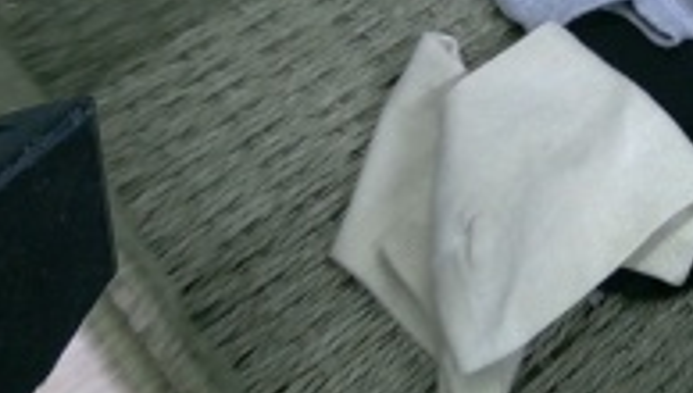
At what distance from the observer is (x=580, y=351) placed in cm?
26.0

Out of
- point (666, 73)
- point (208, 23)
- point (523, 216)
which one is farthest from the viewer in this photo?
point (208, 23)

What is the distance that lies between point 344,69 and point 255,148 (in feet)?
0.140

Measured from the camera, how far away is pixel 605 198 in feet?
0.784

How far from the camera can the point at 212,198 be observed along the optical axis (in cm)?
27.2

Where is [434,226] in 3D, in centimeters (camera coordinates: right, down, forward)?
(2.7, 0.9, 23.7)

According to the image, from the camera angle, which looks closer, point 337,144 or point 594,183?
point 594,183

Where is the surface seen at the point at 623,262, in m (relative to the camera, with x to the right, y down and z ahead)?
(0.090, 0.021, 0.246)

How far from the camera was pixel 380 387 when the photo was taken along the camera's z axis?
25.9 centimetres

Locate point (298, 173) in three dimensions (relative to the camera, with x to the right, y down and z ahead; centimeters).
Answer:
(-1.6, -0.9, 27.4)

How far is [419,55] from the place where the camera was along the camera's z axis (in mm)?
263

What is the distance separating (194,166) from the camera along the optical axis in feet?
0.901

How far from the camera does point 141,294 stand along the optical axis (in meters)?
0.169

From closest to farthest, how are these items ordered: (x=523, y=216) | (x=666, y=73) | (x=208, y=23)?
(x=523, y=216) → (x=666, y=73) → (x=208, y=23)

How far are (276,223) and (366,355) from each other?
0.053 m

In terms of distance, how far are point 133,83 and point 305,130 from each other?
2.45 inches

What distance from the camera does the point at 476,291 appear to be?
23.2 cm

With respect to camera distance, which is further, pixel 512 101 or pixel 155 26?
pixel 155 26

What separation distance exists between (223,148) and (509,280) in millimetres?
109

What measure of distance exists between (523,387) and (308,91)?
12.6 cm

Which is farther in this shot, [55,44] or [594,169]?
[55,44]

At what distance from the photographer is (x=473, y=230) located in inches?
9.32

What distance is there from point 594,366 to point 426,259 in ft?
0.231
